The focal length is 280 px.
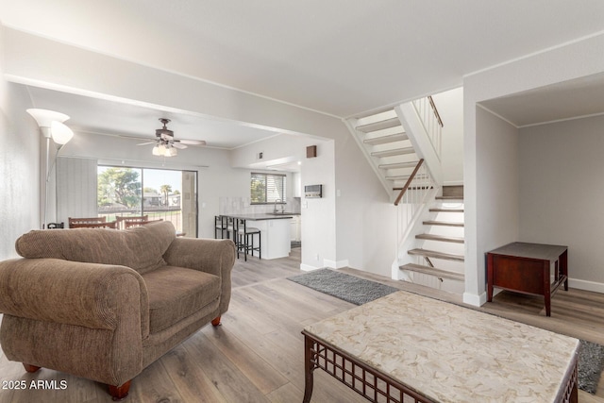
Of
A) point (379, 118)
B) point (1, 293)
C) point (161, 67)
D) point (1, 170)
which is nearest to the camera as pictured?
point (1, 293)

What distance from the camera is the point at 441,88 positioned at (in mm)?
3232

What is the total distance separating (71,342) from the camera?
1518mm

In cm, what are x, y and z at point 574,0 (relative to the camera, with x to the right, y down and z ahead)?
(178, -132, 180)

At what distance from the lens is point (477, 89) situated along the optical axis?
111 inches

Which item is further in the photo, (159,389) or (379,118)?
(379,118)

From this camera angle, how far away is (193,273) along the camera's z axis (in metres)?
2.30

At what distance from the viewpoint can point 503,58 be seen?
2.57 metres

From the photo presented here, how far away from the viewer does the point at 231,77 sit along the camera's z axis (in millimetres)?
2951

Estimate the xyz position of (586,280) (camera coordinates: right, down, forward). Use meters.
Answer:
(3.48, 0.97, 3.37)

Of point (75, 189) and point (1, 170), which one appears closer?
point (1, 170)

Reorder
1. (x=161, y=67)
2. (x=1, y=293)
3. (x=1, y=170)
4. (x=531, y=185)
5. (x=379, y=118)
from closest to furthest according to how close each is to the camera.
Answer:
1. (x=1, y=293)
2. (x=1, y=170)
3. (x=161, y=67)
4. (x=531, y=185)
5. (x=379, y=118)

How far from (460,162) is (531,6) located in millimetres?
3166

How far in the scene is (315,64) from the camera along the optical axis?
269 cm

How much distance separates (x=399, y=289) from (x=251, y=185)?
4979 mm

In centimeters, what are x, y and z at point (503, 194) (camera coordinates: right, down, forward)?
(250, -8, 341)

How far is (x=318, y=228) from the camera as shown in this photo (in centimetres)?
456

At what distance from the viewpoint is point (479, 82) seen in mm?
2809

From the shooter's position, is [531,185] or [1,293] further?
[531,185]

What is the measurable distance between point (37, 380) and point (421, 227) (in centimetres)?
443

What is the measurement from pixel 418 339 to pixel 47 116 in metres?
3.47

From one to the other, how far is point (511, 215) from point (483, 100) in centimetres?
175

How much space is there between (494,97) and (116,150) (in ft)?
20.0
